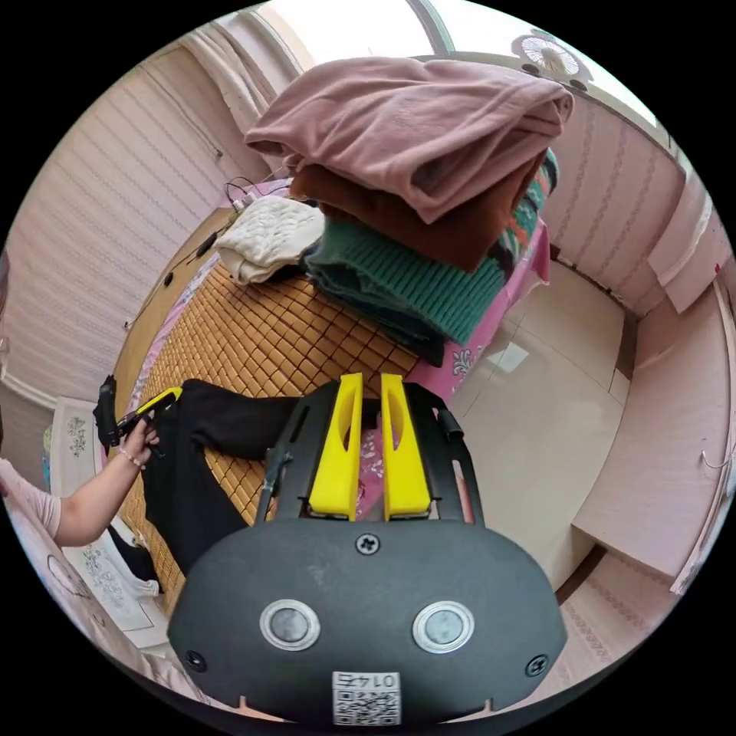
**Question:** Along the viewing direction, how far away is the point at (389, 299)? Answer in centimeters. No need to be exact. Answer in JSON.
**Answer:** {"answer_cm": 25}

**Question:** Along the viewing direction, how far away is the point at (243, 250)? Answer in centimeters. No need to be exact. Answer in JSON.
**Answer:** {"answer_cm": 44}

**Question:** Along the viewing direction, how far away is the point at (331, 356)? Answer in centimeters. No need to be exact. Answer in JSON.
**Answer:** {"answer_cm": 37}

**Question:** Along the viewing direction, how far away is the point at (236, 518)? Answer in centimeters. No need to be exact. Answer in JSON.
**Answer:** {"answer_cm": 34}

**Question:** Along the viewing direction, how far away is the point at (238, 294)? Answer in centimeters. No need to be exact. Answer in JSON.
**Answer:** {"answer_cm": 54}

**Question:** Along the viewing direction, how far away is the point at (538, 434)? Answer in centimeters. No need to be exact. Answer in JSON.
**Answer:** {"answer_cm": 75}

